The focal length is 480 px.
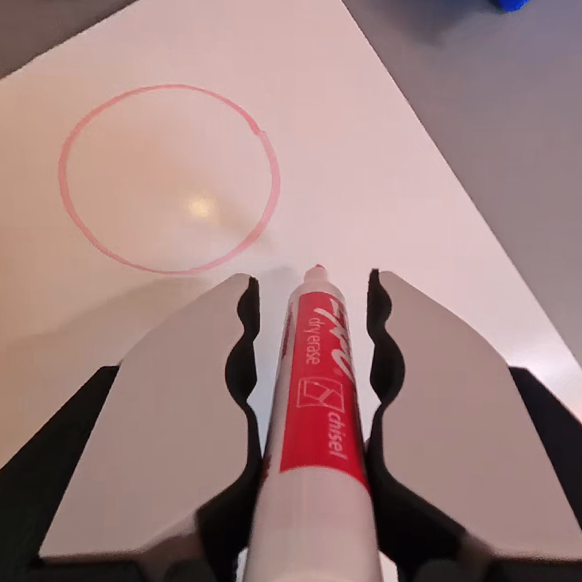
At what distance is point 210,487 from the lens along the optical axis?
7.0cm

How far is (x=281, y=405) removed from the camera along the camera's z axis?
3.45 inches

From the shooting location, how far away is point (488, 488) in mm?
68

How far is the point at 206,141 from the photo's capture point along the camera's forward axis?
183 mm

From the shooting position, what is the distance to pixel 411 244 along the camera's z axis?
0.597 feet

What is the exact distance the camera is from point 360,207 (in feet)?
0.599

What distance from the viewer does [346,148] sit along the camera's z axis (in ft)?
0.605

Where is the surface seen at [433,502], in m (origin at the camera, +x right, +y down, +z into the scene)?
(0.020, 0.030, 0.066)

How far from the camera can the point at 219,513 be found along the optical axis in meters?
0.068

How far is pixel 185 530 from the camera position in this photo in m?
0.065
